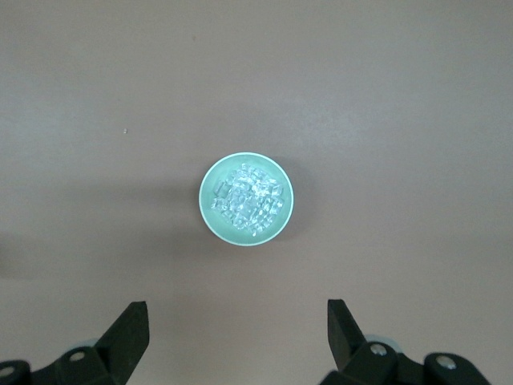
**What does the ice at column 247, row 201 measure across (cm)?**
roughly 9.8 centimeters

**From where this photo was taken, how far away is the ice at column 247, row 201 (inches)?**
roughly 18.5 inches

